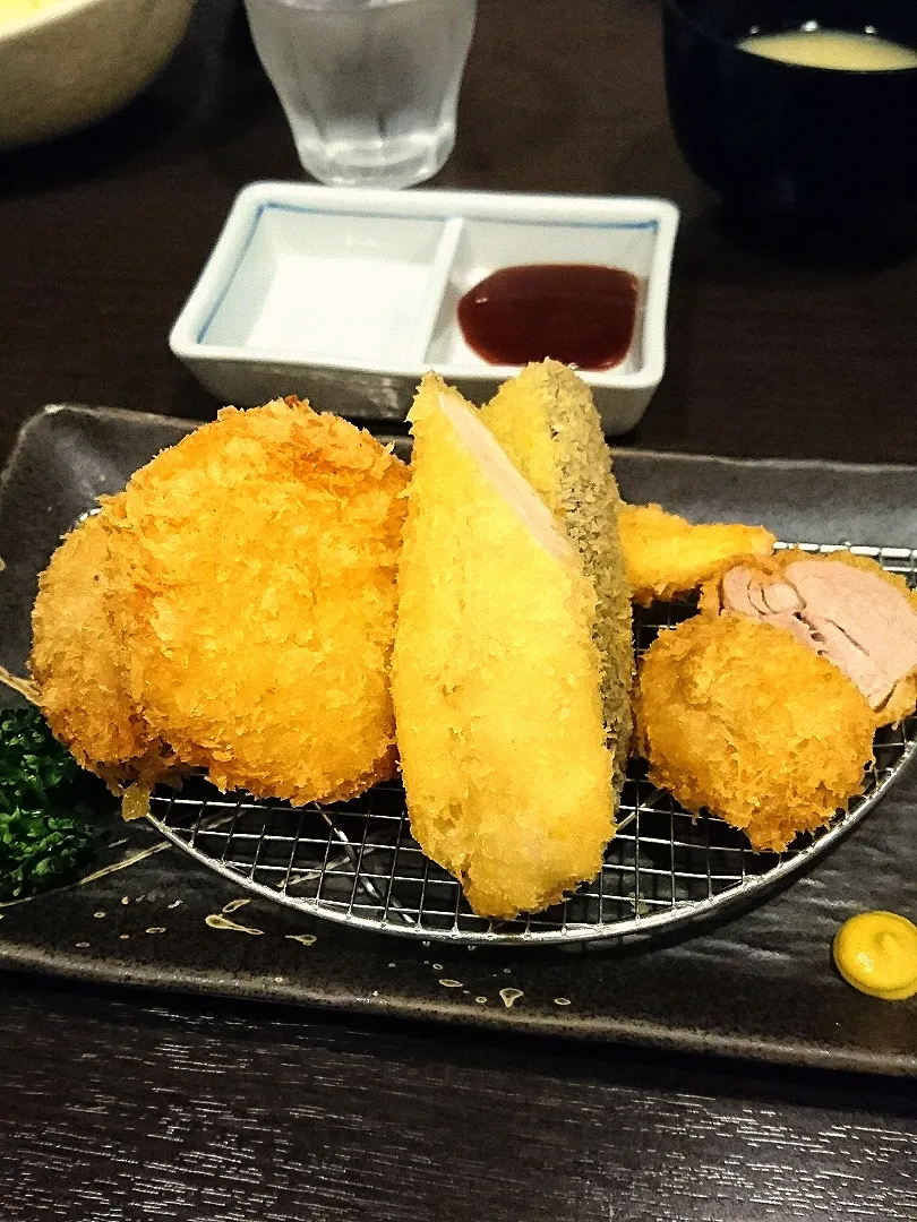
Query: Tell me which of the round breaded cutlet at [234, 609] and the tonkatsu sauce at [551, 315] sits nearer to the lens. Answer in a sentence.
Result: Of the round breaded cutlet at [234, 609] and the tonkatsu sauce at [551, 315], the one in front from the camera's view is the round breaded cutlet.
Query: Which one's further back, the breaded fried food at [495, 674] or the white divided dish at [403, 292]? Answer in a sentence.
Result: Measured from the camera, the farther of the breaded fried food at [495, 674] and the white divided dish at [403, 292] is the white divided dish.
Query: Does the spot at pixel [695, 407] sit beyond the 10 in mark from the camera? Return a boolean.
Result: true
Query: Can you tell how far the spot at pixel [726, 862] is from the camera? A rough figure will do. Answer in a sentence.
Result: Looking through the camera, the spot at pixel [726, 862] is about 32 cm away.
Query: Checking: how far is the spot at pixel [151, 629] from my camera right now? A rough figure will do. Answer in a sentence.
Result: From the lens, the spot at pixel [151, 629] is about 30 cm away.
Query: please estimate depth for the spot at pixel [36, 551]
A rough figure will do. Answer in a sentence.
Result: The spot at pixel [36, 551] is at a depth of 38 cm.
